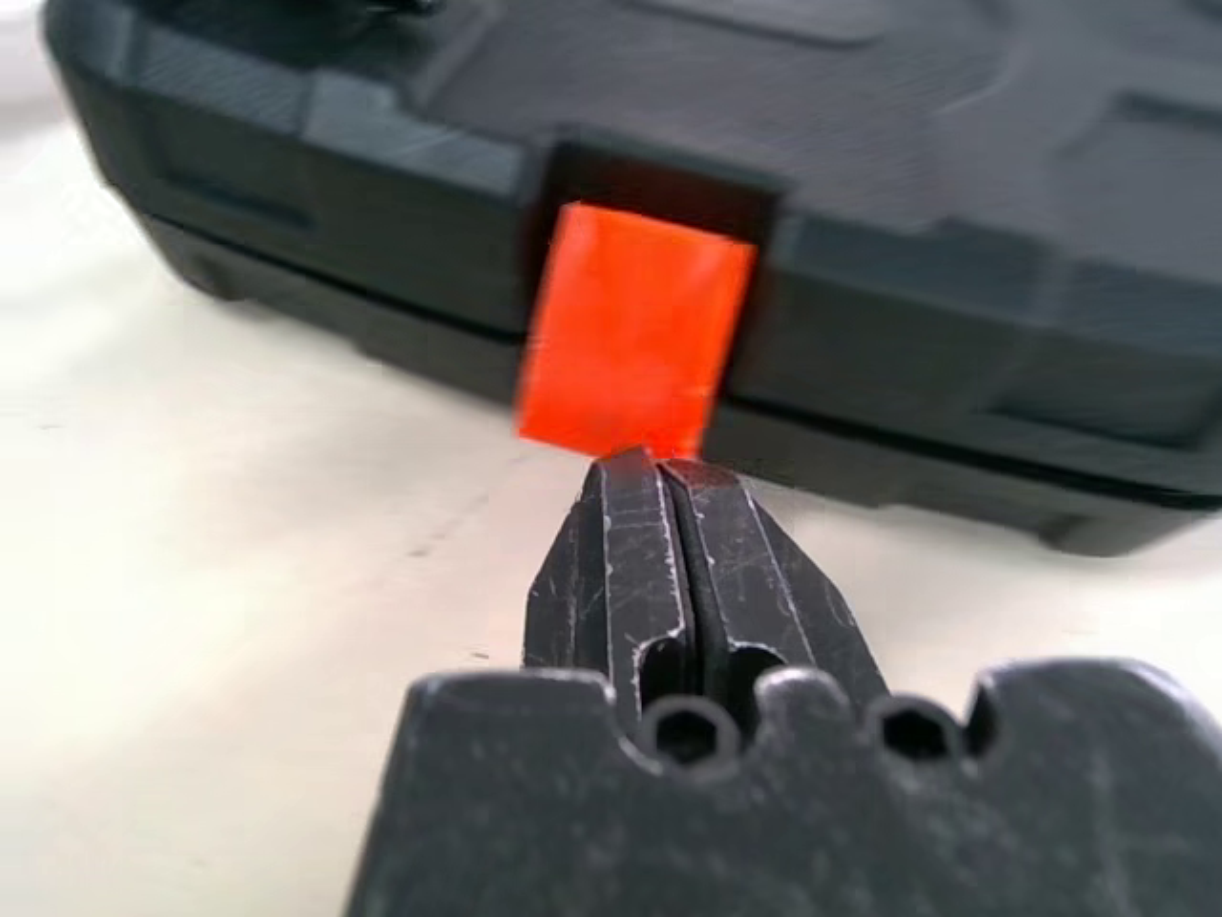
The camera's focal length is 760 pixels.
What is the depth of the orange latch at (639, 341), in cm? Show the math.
Physical size ≈ 2.8 cm
Opposite edges: (532, 314), (725, 363)
Size in pixels = √((725 - 532)² + (363 - 314)²) = 199 px
Depth = focal length · physical size / size in pixels = 760 · 2.8 / 199 = 10.7 cm
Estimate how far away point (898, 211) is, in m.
0.10
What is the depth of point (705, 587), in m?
0.07
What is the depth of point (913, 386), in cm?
10.9
